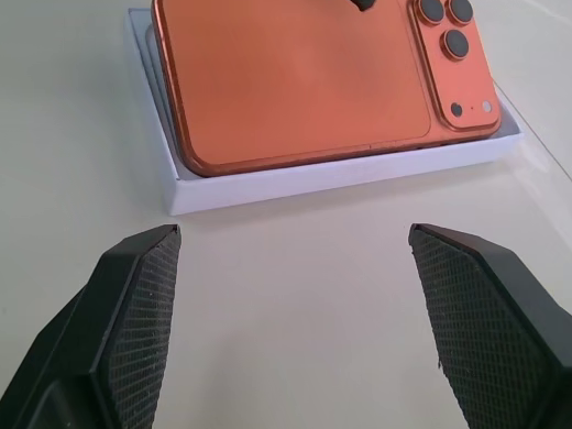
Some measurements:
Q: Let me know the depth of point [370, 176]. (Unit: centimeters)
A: Estimated at 19.9 centimeters.
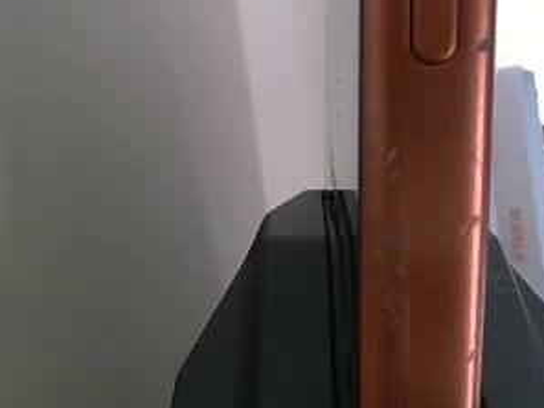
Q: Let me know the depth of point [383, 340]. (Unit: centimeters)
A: Estimated at 5.9 centimeters.
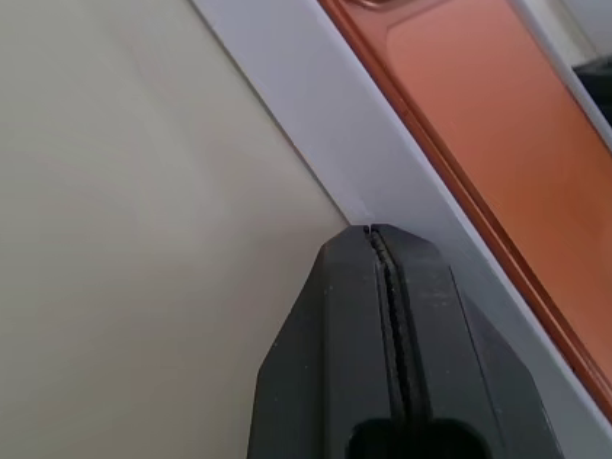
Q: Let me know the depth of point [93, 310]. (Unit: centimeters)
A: Estimated at 7.9 centimeters.
